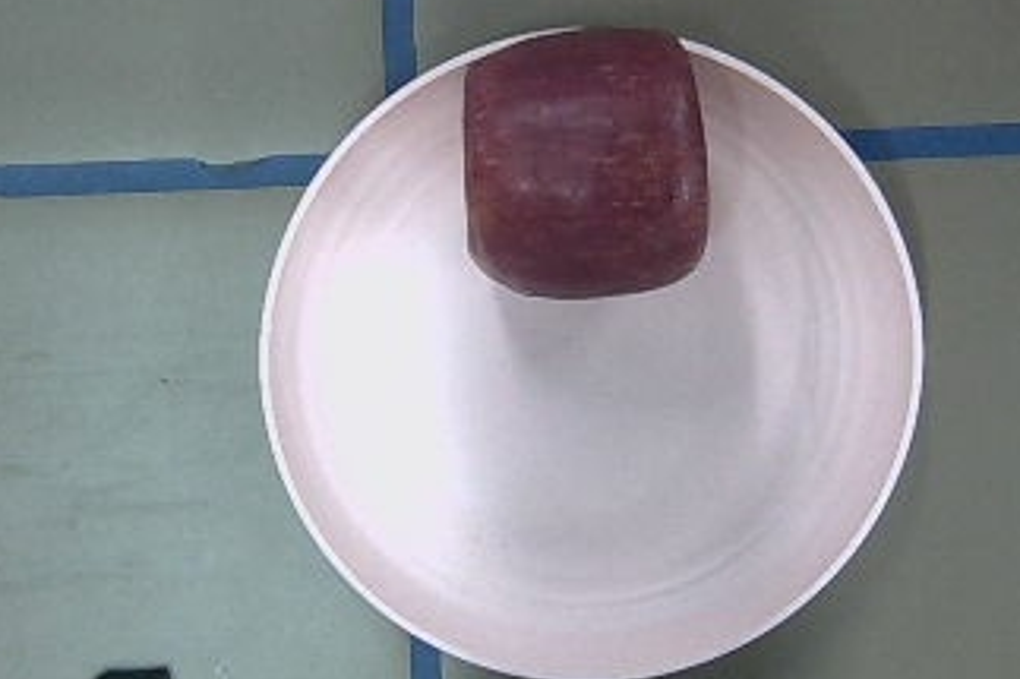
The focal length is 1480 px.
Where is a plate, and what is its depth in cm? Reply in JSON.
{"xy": [573, 487], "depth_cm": 46.7}
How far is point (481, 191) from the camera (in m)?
0.38
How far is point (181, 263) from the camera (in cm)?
45.8
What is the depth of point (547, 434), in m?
0.47
